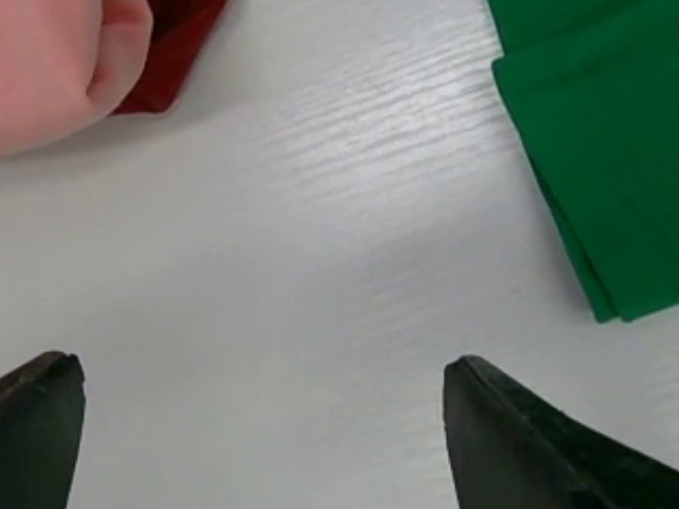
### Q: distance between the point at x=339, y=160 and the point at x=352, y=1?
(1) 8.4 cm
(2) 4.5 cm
(2)

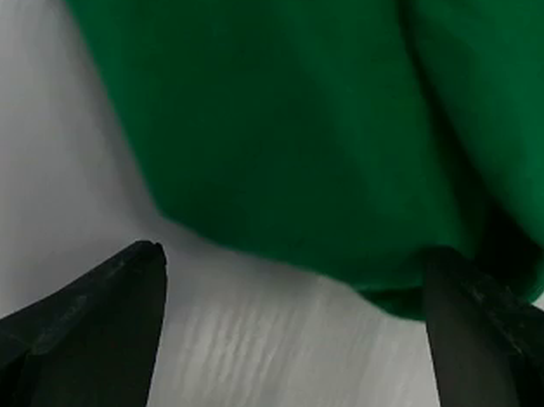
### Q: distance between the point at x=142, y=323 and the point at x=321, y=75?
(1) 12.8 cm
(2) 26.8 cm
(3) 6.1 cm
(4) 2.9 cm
(3)

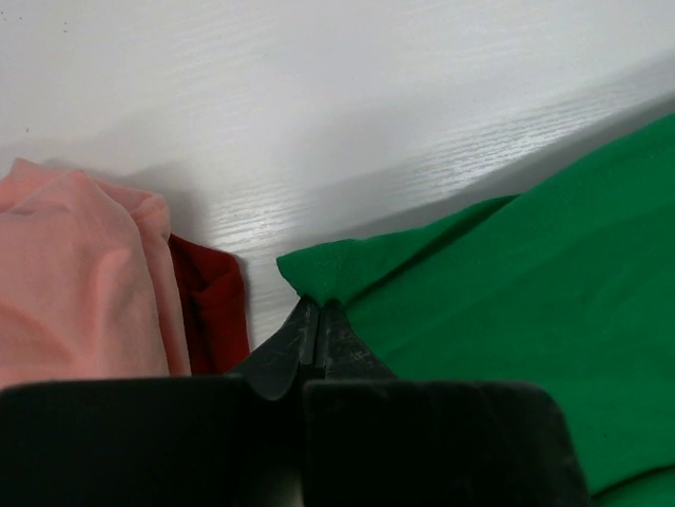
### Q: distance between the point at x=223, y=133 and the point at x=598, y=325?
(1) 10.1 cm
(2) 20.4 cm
(2)

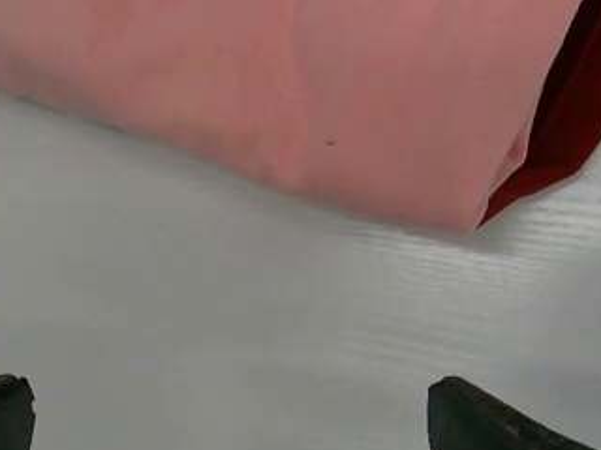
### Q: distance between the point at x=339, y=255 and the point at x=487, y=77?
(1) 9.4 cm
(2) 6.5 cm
(1)

